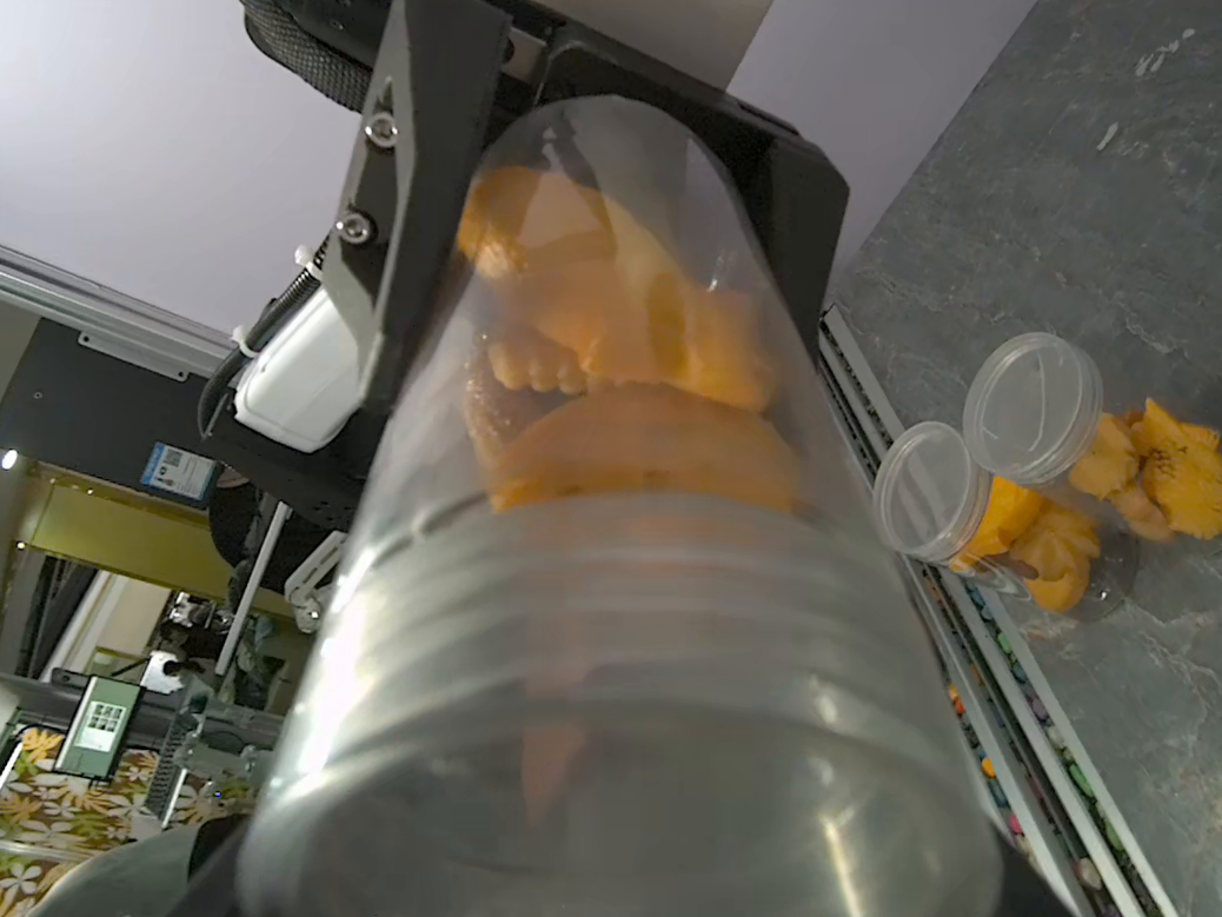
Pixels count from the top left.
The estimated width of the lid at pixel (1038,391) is 5.7 cm.
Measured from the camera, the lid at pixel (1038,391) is 35.1 cm away.
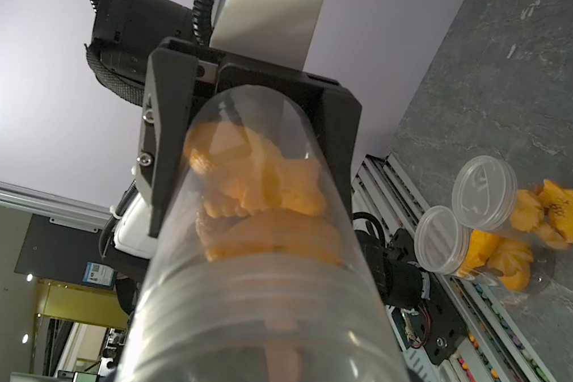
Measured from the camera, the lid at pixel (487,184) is 34.5 cm away.
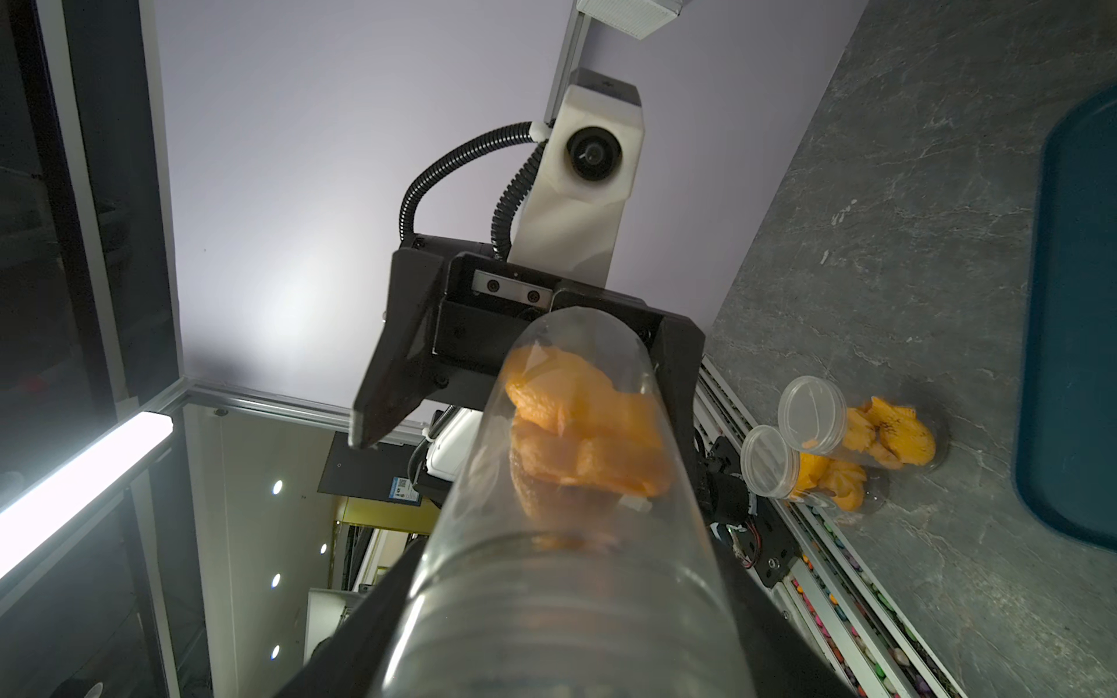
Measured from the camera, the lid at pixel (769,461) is 37.6 cm away.
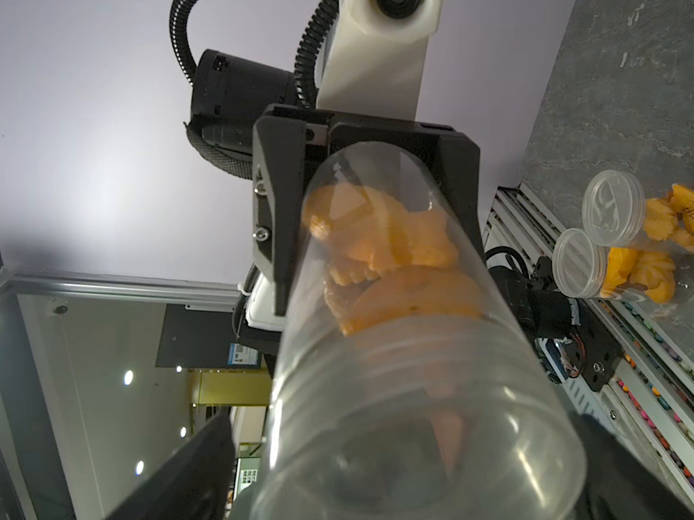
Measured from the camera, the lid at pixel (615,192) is 34.4 cm away.
